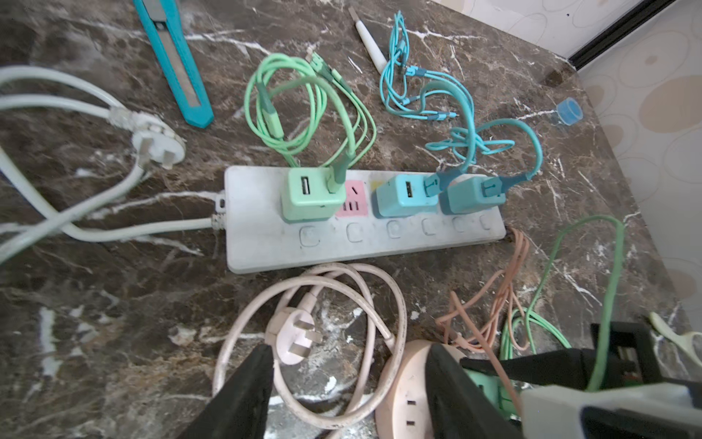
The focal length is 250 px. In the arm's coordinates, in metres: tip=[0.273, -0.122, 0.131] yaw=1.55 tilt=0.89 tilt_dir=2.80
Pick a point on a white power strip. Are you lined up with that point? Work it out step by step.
White power strip: pixel (267, 243)
Where the gripper would land, going straight down: (296, 342)
Error right in the image ~ -0.027 m
Error up in the image ~ 0.066 m
Image right, in the arm's axes = (cos(yaw), sin(yaw)) = (cos(1.55), sin(1.55)) = (0.021, 1.000)
Image up, in the arm's axes = (-sin(yaw), cos(yaw)) = (-1.000, 0.021)
Move = error right * image right + error up * image up = -0.027 * (0.021, 1.000) + 0.066 * (-1.000, 0.021) = (-0.067, -0.026) m
Target = tip + move = (0.273, -0.122) + (-0.067, -0.026) = (0.206, -0.148) m
Length of the move = sqrt((-0.067)**2 + (-0.026)**2) = 0.072 m
Lined up (within 0.02 m)? 0.072 >= 0.02, so no
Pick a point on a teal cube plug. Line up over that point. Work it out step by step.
Teal cube plug: pixel (403, 200)
Where the gripper would land, going straight down: (296, 342)
Error right in the image ~ 0.068 m
Error up in the image ~ 0.095 m
Image right, in the arm's axes = (cos(yaw), sin(yaw)) = (cos(1.55), sin(1.55)) = (0.021, 1.000)
Image up, in the arm's axes = (-sin(yaw), cos(yaw)) = (-1.000, 0.021)
Move = error right * image right + error up * image up = 0.068 * (0.021, 1.000) + 0.095 * (-1.000, 0.021) = (-0.094, 0.070) m
Target = tip + move = (0.273, -0.122) + (-0.094, 0.070) = (0.179, -0.052) m
Length of the move = sqrt((-0.094)**2 + 0.070**2) = 0.117 m
Already lined up (within 0.02 m)? 0.117 >= 0.02, so no
